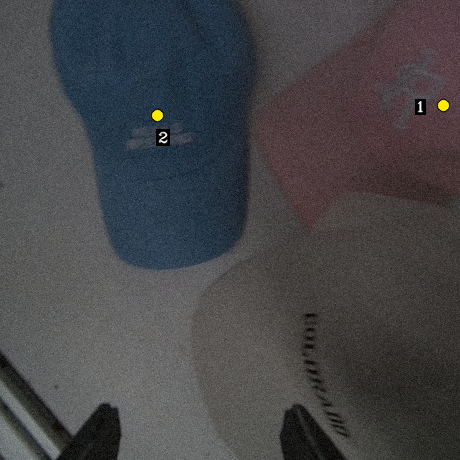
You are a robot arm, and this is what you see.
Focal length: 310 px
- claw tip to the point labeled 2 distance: 19.2 cm.
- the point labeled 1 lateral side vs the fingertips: Right.
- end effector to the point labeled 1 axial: 18.1 cm.
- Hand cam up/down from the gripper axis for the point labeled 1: Up.
